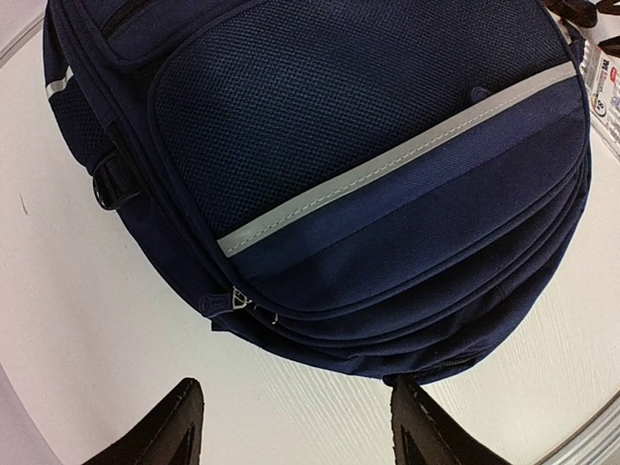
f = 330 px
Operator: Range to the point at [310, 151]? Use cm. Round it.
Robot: 14cm
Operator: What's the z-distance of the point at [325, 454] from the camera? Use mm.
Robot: 248mm
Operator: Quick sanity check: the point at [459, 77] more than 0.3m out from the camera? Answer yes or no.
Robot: no
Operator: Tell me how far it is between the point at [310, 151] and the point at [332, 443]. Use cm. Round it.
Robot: 25cm
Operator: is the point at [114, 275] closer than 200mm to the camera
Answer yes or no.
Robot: no
